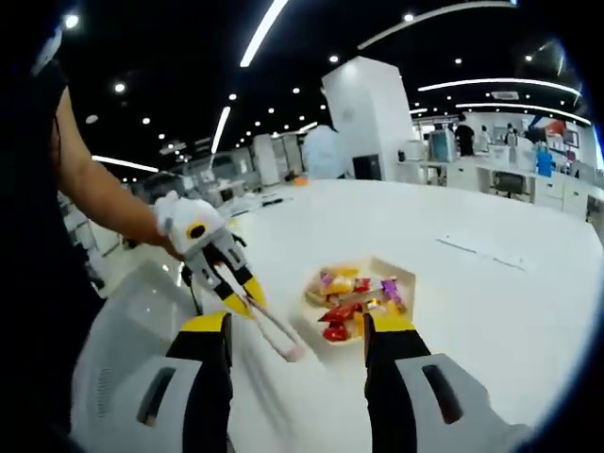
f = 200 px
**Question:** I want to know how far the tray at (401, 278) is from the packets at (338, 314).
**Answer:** About 153 millimetres

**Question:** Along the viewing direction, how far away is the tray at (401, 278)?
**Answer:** About 327 millimetres

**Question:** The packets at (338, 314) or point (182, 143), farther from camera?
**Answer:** Point (182, 143)

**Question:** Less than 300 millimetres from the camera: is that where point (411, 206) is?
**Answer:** No

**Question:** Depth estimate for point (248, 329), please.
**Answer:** About 316 millimetres

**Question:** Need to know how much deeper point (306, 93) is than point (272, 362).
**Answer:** About 3661 millimetres

